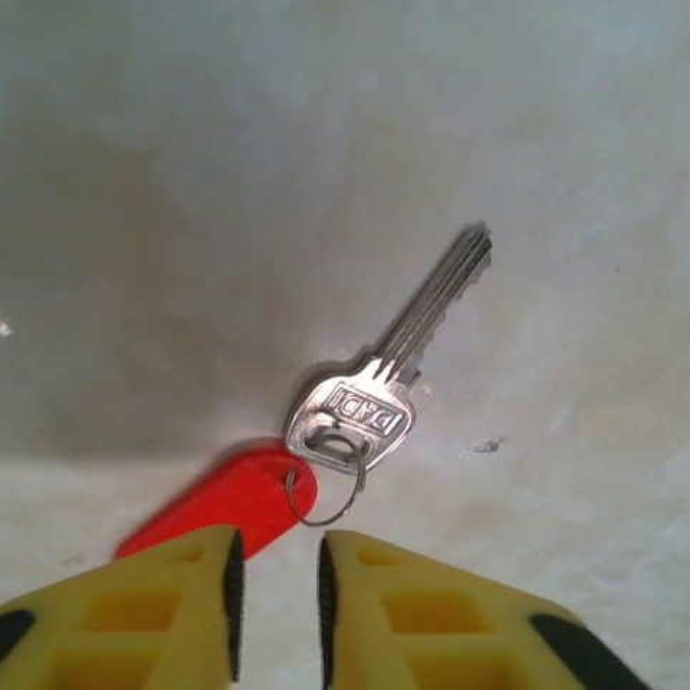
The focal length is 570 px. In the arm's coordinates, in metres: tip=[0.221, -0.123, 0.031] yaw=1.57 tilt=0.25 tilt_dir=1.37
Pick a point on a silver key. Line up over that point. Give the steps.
Silver key: at (380, 396)
Where the gripper would land: (258, 483)
Gap right in the image: about 0.024 m
Gap up in the image: about 0.016 m
Image right, in the arm's axes = (cos(yaw), sin(yaw)) = (cos(1.57), sin(1.57)) = (0.001, 1.000)
Image up, in the arm's axes = (-sin(yaw), cos(yaw)) = (-1.000, 0.001)
Move = gap right * image right + gap up * image up = 0.024 * (0.001, 1.000) + 0.016 * (-1.000, 0.001) = (-0.016, 0.024) m
Goal = tip + move = (0.221, -0.123) + (-0.016, 0.024) = (0.205, -0.099) m
Length of the move = sqrt((-0.016)^2 + 0.024^2) = 0.029 m
Lined up to begin with (within 0.02 m)? 0.029 >= 0.02, so no
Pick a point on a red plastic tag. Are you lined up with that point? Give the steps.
Red plastic tag: at (216, 505)
Where the gripper would land: (258, 483)
Gap right in the image: about -0.009 m
Gap up in the image: about -0.004 m
Image right, in the arm's axes = (cos(yaw), sin(yaw)) = (cos(1.57), sin(1.57)) = (0.001, 1.000)
Image up, in the arm's axes = (-sin(yaw), cos(yaw)) = (-1.000, 0.001)
Move = gap right * image right + gap up * image up = -0.009 * (0.001, 1.000) + (-0.004) * (-1.000, 0.001) = (0.004, -0.009) m
Goal = tip + move = (0.221, -0.123) + (0.004, -0.009) = (0.225, -0.132) m
Length of the move = sqrt(0.004^2 + (-0.009)^2) = 0.010 m
Lined up (within 0.02 m)? 0.010 < 0.02, so yes
